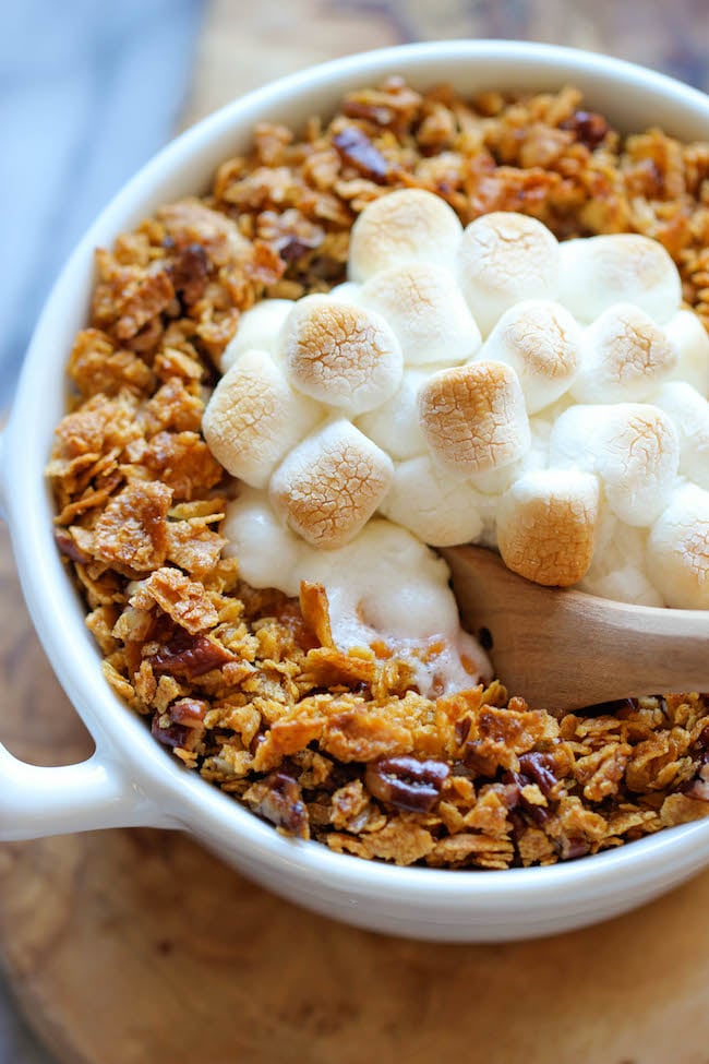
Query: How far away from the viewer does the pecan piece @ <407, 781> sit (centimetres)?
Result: 40.0 cm
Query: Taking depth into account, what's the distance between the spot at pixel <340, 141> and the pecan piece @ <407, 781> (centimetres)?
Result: 17.3 cm
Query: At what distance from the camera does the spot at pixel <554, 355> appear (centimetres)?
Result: 41.8 cm
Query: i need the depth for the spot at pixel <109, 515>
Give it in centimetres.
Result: 42.6 cm
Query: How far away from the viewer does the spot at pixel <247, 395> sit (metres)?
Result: 0.426 m
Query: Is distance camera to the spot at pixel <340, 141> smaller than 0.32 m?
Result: no
